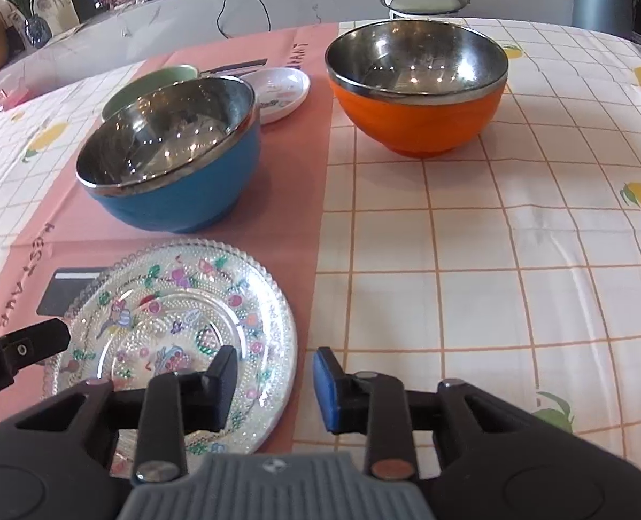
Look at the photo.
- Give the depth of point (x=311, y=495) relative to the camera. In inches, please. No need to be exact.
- 2 in
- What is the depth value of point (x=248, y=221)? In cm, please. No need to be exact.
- 26 cm
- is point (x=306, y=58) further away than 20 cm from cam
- Yep
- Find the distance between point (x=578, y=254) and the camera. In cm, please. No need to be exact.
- 21 cm
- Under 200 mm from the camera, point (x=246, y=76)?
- Nope
